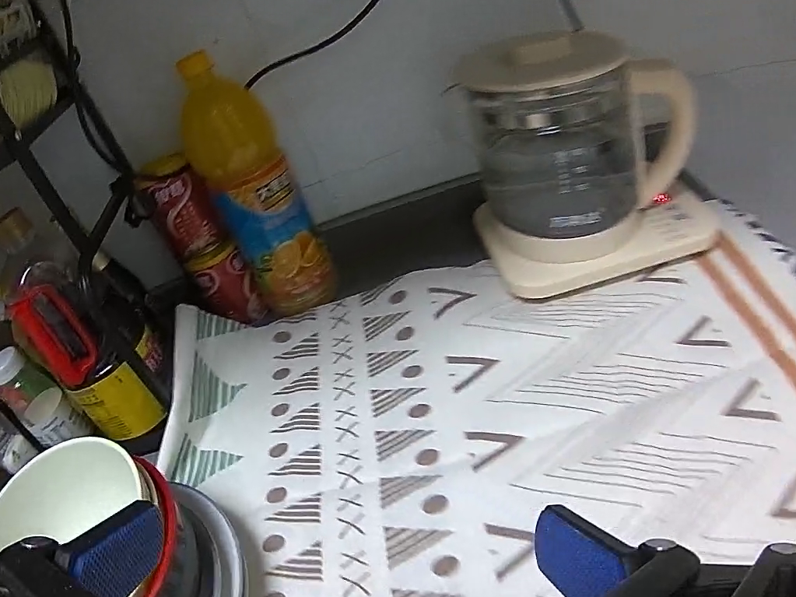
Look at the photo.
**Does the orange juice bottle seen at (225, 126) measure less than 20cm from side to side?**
Yes.

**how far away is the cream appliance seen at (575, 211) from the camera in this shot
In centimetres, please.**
Depth: 43.1cm.

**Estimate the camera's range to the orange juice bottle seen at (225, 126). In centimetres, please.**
44.9cm, roughly.

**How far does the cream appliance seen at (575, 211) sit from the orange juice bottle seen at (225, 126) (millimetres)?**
About 298mm apart.

